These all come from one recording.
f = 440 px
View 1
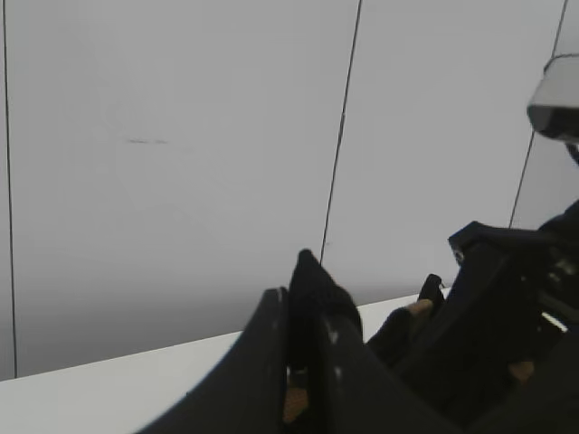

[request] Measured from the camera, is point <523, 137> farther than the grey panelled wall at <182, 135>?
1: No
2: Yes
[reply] 2
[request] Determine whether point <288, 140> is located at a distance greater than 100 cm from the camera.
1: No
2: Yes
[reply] 1
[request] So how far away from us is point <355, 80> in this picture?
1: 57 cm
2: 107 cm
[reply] 1
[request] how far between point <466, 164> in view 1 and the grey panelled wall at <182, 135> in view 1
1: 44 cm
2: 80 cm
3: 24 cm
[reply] 1
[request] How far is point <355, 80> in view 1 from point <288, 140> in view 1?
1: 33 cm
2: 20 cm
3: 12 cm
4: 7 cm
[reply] 3
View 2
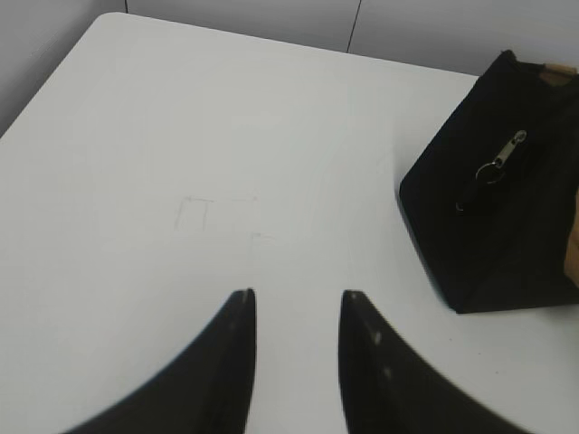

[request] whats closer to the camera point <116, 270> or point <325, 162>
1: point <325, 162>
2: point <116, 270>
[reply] 2
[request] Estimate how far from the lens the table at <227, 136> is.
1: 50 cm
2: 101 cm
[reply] 1
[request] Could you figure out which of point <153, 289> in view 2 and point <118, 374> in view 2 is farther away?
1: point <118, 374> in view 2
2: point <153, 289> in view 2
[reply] 2
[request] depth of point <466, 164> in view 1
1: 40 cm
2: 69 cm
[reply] 2
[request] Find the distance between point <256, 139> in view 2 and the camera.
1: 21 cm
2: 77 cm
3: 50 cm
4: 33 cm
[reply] 3
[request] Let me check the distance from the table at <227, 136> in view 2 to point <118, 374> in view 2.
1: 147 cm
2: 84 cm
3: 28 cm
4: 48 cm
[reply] 3
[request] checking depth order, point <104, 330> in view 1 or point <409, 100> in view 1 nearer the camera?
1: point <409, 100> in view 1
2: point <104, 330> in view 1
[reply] 2
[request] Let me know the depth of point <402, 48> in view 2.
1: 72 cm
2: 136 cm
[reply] 1
